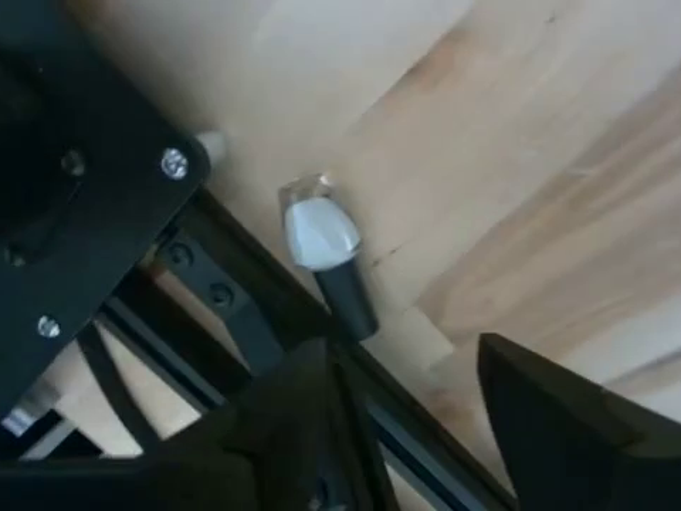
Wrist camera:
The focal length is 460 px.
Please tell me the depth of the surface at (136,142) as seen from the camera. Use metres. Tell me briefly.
Along the camera's viewing axis, the surface at (136,142) is 0.154m out.
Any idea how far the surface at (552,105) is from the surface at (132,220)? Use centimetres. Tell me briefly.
The straight-line distance between the surface at (552,105) and the surface at (132,220) is 14.7cm.
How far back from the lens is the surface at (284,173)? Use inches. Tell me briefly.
The surface at (284,173) sits 6.8in from the camera.
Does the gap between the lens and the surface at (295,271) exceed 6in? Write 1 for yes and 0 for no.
1
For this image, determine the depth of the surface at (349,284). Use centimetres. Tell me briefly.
From the lens, the surface at (349,284) is about 17.0cm away.
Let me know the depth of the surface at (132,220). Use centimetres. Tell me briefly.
From where the picture was taken, the surface at (132,220) is about 16.6cm away.
